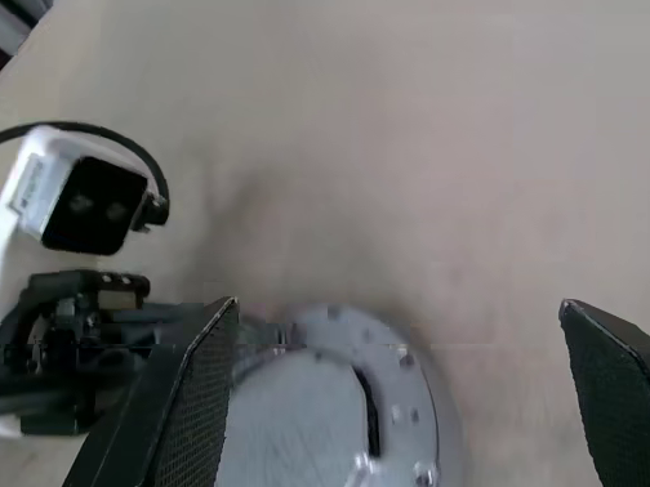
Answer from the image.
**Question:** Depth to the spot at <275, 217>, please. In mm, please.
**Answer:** approximately 252 millimeters

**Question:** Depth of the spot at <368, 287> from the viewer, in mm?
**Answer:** approximately 204 millimeters

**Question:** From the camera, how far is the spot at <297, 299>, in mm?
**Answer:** approximately 219 millimeters

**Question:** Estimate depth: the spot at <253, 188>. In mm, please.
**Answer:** approximately 271 millimeters

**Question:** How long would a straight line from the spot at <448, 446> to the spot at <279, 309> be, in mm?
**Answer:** approximately 94 millimeters

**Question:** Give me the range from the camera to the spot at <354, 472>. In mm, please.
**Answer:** approximately 162 millimeters

